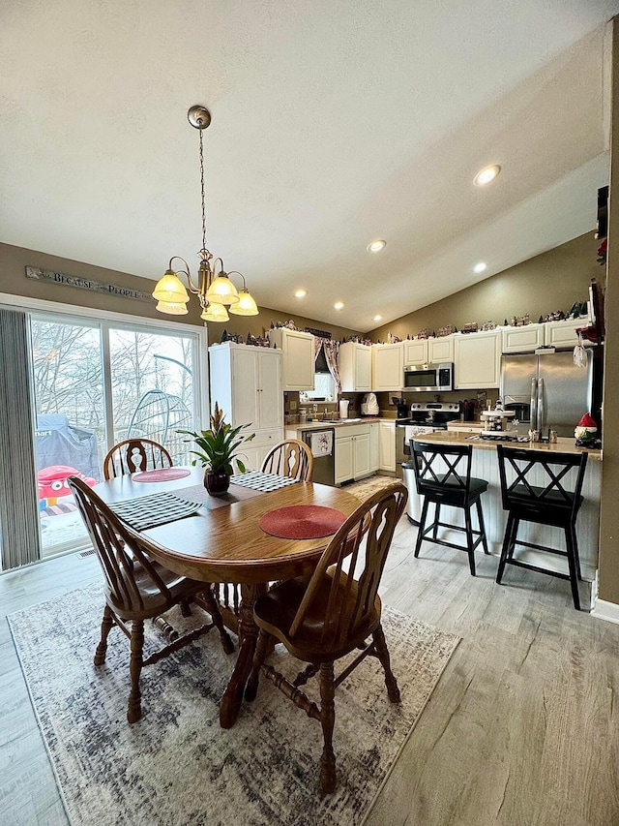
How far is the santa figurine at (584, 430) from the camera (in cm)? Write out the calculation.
Edges: (586, 412), (586, 443)
True span ≈ 23.1 cm
Apparent span = 443 − 412 = 31 px
Focal length ≈ 340 px
Depth = focal length × true span / apparent span = 340 × 23.1 / 31 = 253.4 cm
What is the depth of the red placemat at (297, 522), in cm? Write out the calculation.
Edges: (260, 522), (344, 522)
True span ≈ 37.0 cm
Apparent span = 344 − 260 = 84 px
Depth = focal length × true span / apparent span = 340 × 37.0 / 84 = 149.8 cm
